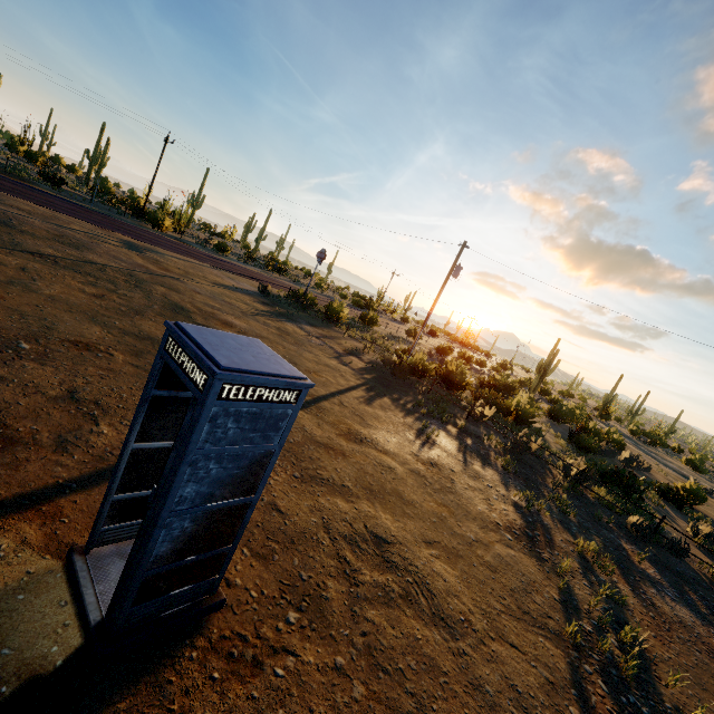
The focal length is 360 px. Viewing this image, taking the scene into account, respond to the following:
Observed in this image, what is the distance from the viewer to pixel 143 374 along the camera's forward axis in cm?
777

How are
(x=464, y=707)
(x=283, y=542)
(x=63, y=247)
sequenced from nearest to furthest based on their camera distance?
(x=464, y=707), (x=283, y=542), (x=63, y=247)

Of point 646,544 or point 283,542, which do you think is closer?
point 283,542

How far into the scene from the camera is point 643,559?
10125 mm

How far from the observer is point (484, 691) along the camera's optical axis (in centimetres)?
429

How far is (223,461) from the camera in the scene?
120 inches

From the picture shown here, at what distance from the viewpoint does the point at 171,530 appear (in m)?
2.98

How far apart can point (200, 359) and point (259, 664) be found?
310cm

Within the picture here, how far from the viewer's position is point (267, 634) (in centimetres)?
379

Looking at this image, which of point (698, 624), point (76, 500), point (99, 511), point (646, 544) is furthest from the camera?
point (646, 544)

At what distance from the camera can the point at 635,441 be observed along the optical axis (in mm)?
55875

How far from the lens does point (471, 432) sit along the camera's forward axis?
1577cm

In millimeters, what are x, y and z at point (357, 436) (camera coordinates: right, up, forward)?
(15, -2177, 9742)

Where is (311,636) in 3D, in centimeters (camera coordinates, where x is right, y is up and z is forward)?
(-51, -314, 401)

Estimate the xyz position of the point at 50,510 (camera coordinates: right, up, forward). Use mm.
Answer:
(-3435, -1720, 4004)

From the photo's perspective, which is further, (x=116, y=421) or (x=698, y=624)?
(x=698, y=624)

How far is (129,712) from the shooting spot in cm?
276

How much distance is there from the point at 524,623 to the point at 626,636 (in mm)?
2251

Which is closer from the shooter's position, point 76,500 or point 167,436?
point 167,436

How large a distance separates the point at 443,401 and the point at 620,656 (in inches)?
488

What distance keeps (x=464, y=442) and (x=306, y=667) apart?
440 inches

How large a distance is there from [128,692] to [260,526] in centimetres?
238

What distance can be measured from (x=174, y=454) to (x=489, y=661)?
16.3 ft
